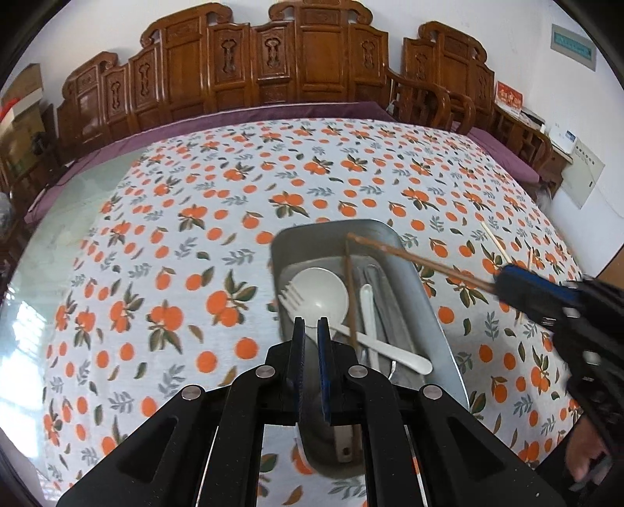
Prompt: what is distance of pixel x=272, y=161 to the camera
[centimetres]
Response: Pixel x=272, y=161 sits about 40.4 cm away.

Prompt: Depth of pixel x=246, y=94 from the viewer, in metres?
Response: 0.947 m or so.

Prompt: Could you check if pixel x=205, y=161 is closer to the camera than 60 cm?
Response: Yes.

